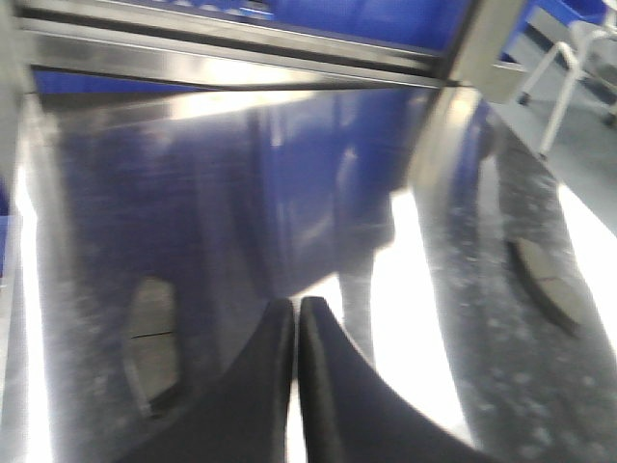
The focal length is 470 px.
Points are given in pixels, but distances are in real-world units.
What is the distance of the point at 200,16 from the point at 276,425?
0.59 meters

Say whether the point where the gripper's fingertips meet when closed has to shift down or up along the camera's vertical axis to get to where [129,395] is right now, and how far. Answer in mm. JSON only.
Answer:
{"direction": "down", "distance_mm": 97}

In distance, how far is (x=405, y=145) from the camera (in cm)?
60.4

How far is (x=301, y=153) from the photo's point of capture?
552 mm

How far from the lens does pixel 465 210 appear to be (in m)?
0.53

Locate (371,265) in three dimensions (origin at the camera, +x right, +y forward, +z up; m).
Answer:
(0.071, 0.451, -0.053)

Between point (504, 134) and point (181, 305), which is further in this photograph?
point (504, 134)

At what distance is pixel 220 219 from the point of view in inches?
17.95

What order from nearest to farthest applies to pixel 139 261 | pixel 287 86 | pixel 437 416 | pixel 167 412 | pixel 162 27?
pixel 167 412 → pixel 437 416 → pixel 139 261 → pixel 162 27 → pixel 287 86

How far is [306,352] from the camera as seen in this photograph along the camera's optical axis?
96mm

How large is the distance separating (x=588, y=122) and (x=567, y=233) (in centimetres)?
236.3

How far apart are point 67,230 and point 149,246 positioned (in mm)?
72

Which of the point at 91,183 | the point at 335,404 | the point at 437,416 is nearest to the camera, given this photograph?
the point at 335,404

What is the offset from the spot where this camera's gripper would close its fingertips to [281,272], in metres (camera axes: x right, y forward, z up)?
(-0.013, 0.304, -0.026)

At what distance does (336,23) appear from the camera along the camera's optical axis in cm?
70.7

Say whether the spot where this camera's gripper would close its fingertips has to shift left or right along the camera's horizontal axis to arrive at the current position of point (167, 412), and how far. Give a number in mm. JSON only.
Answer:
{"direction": "left", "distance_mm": 88}

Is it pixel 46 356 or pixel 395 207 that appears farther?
pixel 395 207

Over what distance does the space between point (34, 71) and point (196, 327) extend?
36.5 centimetres

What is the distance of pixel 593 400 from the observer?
15.50 inches

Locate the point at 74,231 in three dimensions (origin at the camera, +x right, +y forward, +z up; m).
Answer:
(-0.194, 0.419, -0.019)

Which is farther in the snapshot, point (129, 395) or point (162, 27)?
point (162, 27)

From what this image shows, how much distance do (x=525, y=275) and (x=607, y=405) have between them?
0.13 m

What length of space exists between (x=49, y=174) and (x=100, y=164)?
46 millimetres

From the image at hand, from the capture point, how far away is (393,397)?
0.07 meters

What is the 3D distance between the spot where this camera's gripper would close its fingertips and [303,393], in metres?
0.02

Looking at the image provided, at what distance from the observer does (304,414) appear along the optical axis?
0.09 meters

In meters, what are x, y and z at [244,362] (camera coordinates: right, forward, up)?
(-0.009, 0.086, -0.027)
